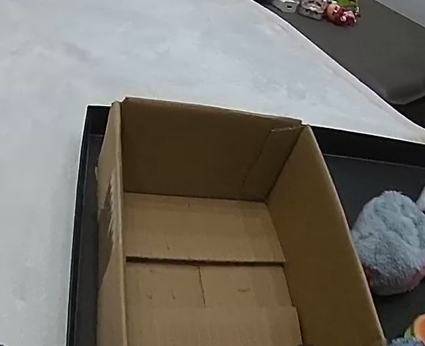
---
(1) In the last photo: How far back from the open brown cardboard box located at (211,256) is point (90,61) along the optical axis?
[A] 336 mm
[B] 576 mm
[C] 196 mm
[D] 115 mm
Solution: C
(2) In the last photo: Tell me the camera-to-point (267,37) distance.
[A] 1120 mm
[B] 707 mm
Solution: B
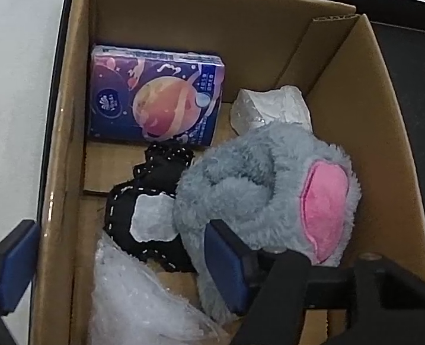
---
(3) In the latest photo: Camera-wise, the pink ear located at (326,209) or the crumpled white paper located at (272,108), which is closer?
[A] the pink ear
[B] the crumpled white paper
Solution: A
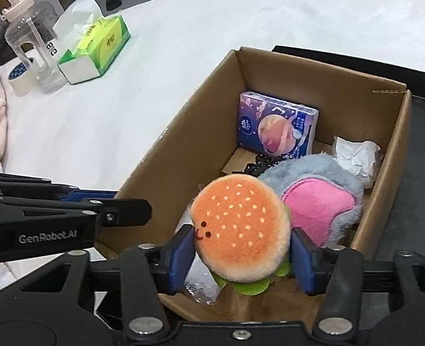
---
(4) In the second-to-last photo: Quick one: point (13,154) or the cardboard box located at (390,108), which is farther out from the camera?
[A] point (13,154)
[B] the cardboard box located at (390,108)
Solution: A
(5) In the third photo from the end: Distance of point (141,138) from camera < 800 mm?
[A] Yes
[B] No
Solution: A
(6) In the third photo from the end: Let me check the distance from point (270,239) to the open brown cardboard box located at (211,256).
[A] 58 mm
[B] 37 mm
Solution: A
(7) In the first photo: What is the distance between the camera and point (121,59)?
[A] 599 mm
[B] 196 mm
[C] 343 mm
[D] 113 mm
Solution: A
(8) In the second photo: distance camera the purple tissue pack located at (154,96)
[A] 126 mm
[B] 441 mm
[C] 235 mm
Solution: C
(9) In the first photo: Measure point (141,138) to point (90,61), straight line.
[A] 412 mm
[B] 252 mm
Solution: B
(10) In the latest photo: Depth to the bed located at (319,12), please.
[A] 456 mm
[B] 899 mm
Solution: A
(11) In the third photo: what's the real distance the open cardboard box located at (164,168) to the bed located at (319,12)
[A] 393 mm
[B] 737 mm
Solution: A
